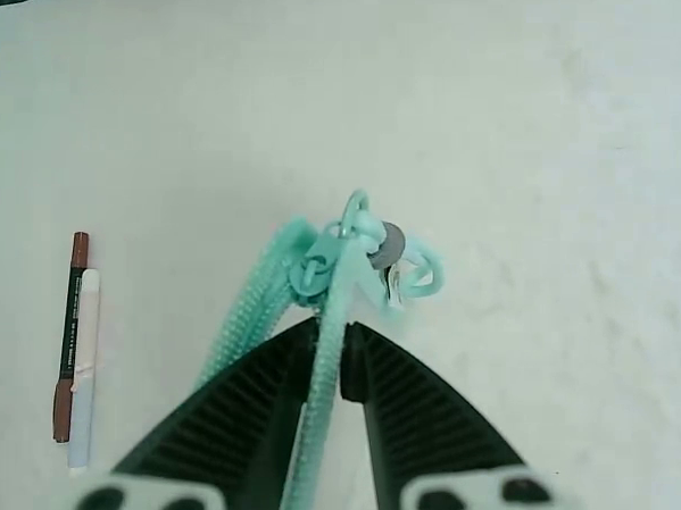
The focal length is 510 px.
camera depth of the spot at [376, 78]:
311 millimeters.
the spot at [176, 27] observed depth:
344 millimeters.
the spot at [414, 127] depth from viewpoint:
303 millimeters.
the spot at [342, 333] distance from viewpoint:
137 millimeters.
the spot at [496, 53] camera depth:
297 millimeters.
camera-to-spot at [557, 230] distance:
278 millimeters.
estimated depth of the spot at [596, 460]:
261 millimeters.
